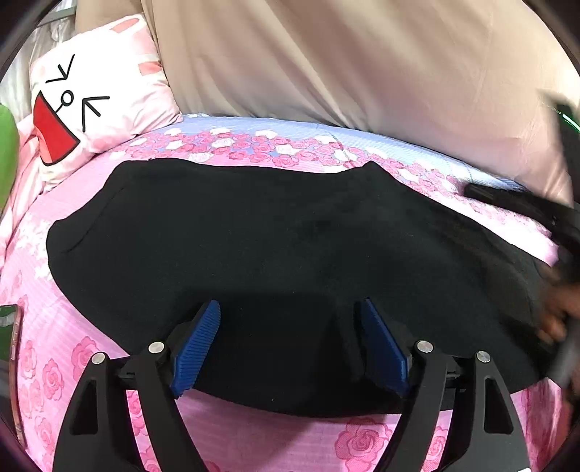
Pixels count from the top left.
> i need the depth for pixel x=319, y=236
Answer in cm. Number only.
15.5
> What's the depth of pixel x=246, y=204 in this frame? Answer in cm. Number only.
16.7
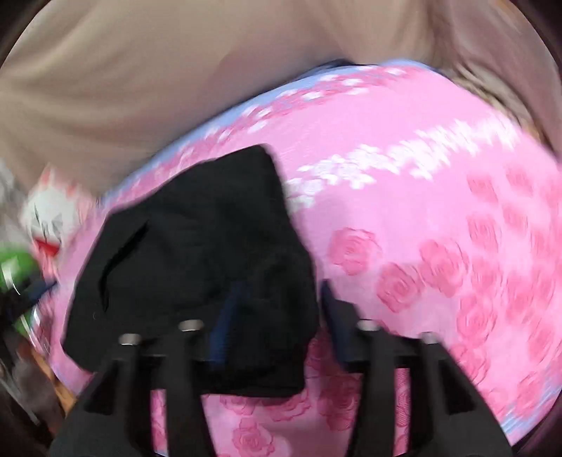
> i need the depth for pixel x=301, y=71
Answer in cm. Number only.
38.9
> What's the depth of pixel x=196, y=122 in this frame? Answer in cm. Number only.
46.6
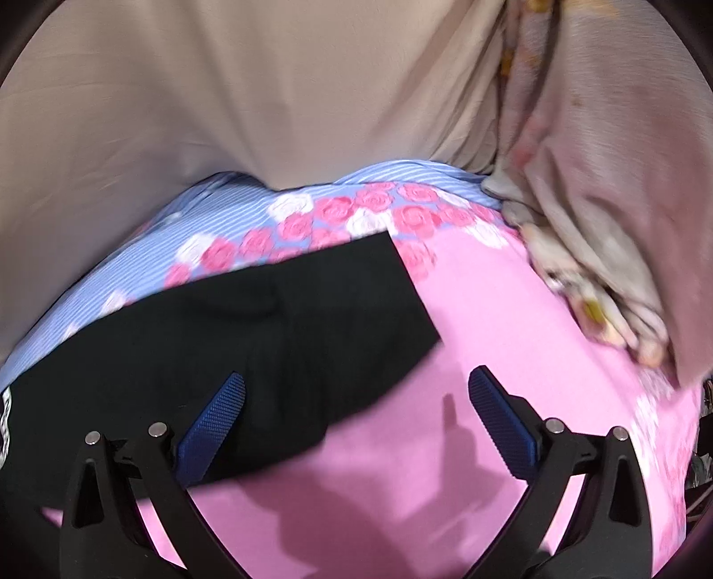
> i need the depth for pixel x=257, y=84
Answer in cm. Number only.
13.7
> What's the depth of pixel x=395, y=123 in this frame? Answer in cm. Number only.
19.3
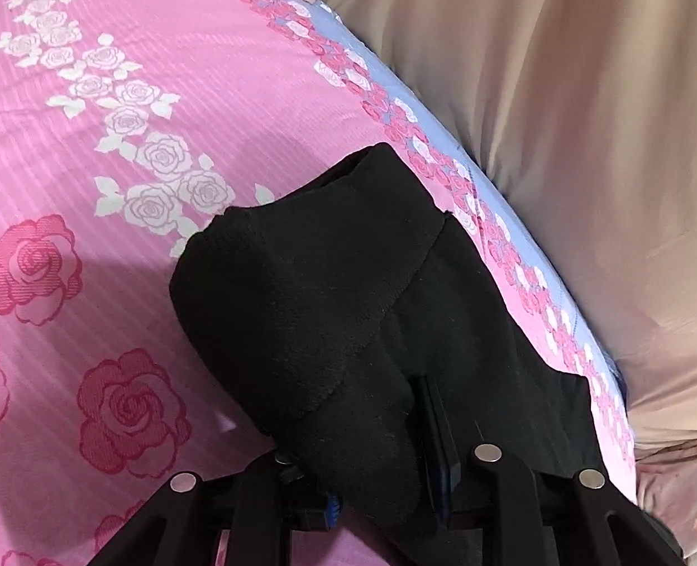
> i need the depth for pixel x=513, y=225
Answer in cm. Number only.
45.7
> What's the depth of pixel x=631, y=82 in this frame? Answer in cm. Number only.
24.8
